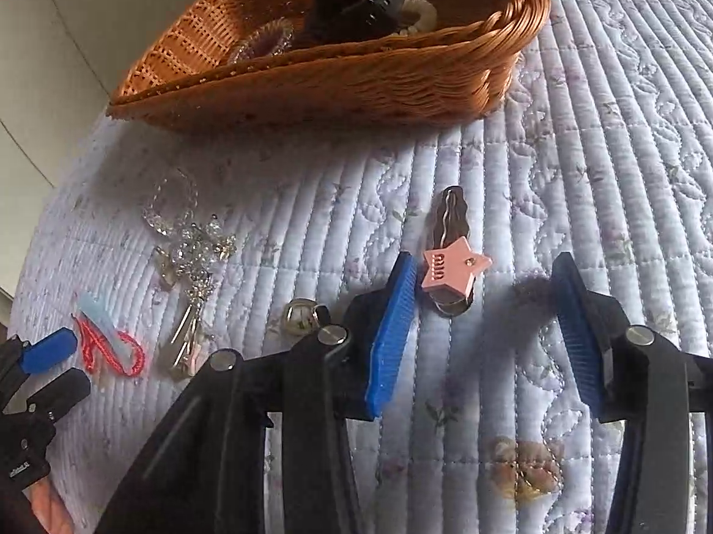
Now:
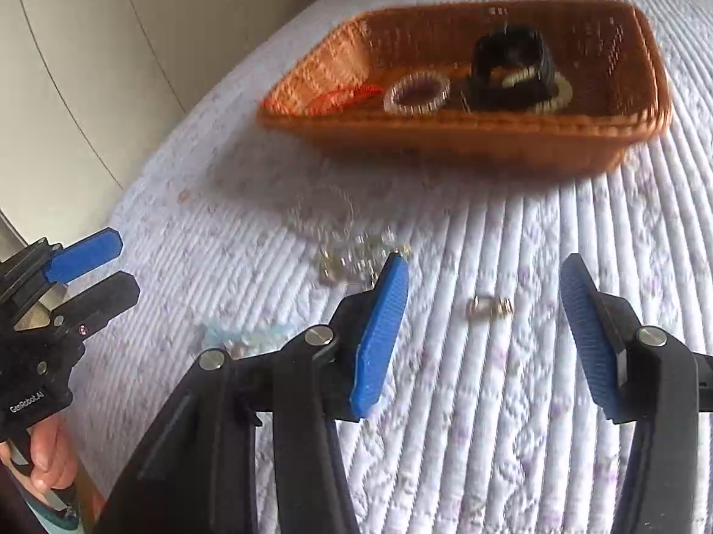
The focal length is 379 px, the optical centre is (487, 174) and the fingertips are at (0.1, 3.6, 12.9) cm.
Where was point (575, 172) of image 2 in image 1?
[434, 117]
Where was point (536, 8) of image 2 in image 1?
out of view
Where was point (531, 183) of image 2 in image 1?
[379, 140]
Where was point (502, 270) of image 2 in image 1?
[325, 263]
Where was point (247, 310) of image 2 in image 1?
[110, 323]
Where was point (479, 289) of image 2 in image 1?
[297, 289]
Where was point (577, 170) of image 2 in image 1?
[436, 113]
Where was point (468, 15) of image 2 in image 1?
out of view
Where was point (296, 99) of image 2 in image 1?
[151, 78]
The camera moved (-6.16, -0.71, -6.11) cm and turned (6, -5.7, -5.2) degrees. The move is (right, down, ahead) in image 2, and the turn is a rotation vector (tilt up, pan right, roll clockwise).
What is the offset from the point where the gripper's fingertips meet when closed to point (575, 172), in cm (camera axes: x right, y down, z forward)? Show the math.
Same point in image 1: (434, 117)
Lens distortion: small
Corrected for the turn = (434, 117) rotated by (-6, 5.7, 5.2) degrees = (476, 155)
Disparity in x = 476 − 575 = -99 px
Pixels from centre = 476 − 487 = -11 px
Depth = (focal length × move right − pixels from centre × move ahead) ÷ disparity = (379 × (-6.16) − (-11) × (-6.11)) ÷ (-99) = (-2334.64 − 67.21) ÷ (-99) = -2401.85 ÷ (-99) = 24.3 cm
Right of the camera ≈ 5.8 cm
Down from the camera ≈ -0.1 cm
Offset = (right, down, depth) − fingertips = (5.8, -0.1, 24.3) − (0.1, 3.6, 12.9) = (5.7, -3.7, 11.4) cm
Between the fingers? no
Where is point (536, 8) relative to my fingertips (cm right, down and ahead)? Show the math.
Same point in image 1: out of view, so can't triangulate
Depth by eye ≈ 30.9 cm
Right of the camera ≈ 4.3 cm
Down from the camera ≈ -14.6 cm
Offset = (right, down, depth) − fingertips = (4.3, -14.6, 30.9) − (0.1, 3.6, 12.9) = (4.2, -18.2, 18.0) cm
Between the fingers? no
